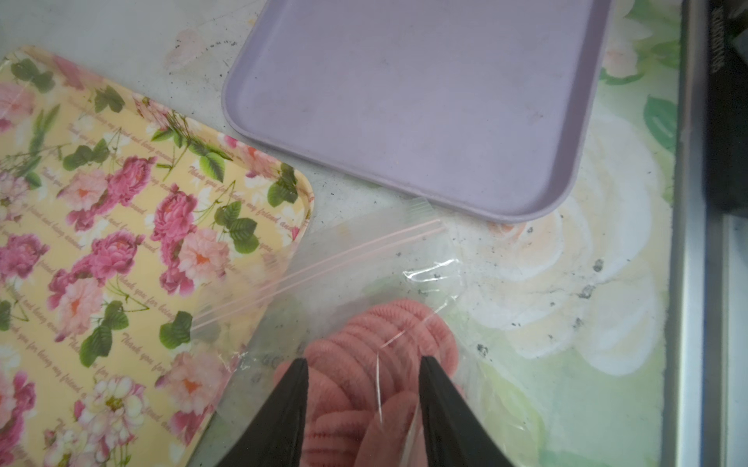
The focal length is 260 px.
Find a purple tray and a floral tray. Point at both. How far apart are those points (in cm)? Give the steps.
Purple tray: at (405, 102), depth ≈ 17.3 cm
Floral tray: at (121, 202), depth ≈ 17.9 cm
Gap across the image ≈ 20.2 cm
Depth gap = 17.9 - 17.3 = 0.6 cm
Distance = sqrt(gap across the image^2 + depth gap^2) = sqrt(20.2^2 + 0.6^2) = 20.2 cm
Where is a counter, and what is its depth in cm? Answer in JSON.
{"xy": [586, 262], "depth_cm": 13.8}
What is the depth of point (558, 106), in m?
0.159
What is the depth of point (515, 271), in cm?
14.2
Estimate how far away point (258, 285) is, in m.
0.155
